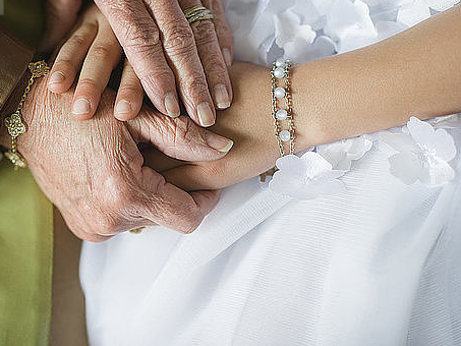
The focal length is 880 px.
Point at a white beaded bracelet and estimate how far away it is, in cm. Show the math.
Pixel: (278, 109)
Edge pixels: (280, 58), (284, 155)
Size in pixels = √((284 − 280)² + (155 − 58)²) = 97 px
True size ≈ 4.8 cm
Depth = focal length × true size / size in pixels = 880 × 4.8 / 97 = 43.5 cm
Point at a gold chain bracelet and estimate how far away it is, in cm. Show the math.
Pixel: (17, 115)
Edge pixels: (13, 167), (38, 61)
Size in pixels = √((38 − 13)² + (167 − 61)²) = 109 px
True size ≈ 5.8 cm
Depth = focal length × true size / size in pixels = 880 × 5.8 / 109 = 46.8 cm
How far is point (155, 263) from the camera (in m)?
0.471
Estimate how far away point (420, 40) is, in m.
0.411
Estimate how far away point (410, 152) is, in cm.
40.7
